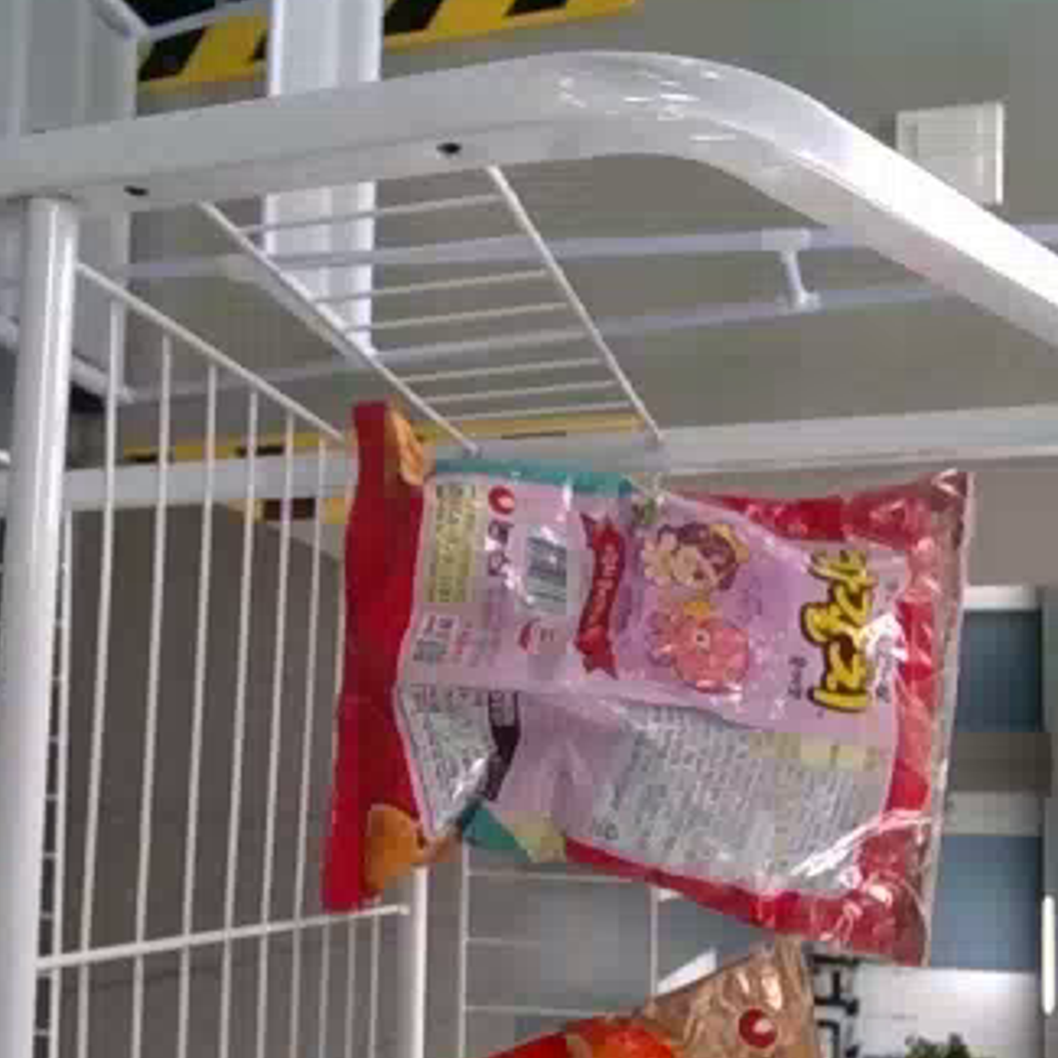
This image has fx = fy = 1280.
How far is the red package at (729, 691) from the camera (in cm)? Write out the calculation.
Actual size ≈ 21.5 cm
Opposite edges: (347, 655), (949, 713)
Size in pixels = √((949 − 347)² + (713 − 655)²) = 605 px
Depth = focal length × actual size / size in pixels = 1280 × 21.5 / 605 = 45.5 cm
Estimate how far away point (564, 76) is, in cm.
25.8
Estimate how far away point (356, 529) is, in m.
0.45
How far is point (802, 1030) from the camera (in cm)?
44.5
